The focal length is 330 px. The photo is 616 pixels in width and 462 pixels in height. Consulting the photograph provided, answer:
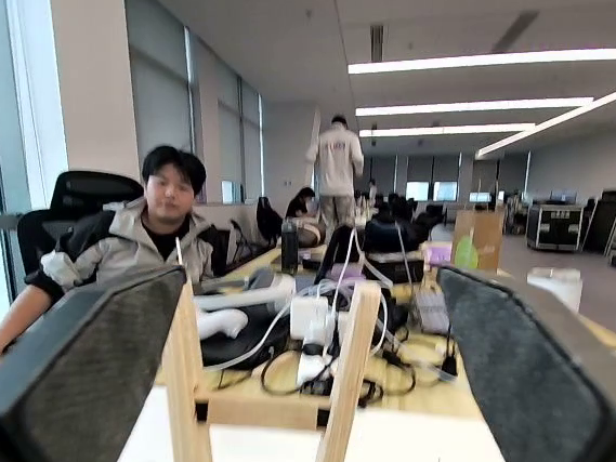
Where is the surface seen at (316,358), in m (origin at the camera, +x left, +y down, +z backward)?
(-0.016, 0.230, -0.576)

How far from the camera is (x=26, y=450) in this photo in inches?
1.79

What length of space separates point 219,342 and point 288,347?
0.461 feet

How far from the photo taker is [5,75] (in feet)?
4.80

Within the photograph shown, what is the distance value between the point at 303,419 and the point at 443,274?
216mm

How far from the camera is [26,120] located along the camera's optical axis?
1436 millimetres

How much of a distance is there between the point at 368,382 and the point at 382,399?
1.34 inches

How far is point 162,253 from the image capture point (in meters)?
1.15

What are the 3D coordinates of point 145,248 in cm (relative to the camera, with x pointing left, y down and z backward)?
(54.3, 5.9, -110.6)

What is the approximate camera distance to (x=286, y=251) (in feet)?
4.71

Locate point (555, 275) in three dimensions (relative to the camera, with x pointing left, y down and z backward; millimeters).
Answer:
(-448, 81, -588)

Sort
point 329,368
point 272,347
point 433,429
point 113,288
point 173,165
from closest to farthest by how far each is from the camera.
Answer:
point 113,288
point 433,429
point 329,368
point 272,347
point 173,165

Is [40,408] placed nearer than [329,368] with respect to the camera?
Yes

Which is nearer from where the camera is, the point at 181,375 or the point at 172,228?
the point at 181,375

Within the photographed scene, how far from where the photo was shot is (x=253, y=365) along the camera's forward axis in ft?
1.94

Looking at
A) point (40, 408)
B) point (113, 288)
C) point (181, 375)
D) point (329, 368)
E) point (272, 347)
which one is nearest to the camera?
point (40, 408)

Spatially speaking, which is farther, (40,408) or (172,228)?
(172,228)

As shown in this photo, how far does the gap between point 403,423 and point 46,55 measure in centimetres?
184.4

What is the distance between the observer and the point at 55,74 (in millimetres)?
1408

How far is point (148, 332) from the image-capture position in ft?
0.25

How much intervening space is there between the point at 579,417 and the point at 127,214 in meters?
1.24

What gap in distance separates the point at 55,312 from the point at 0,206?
6.453 feet

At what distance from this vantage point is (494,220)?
1.20m
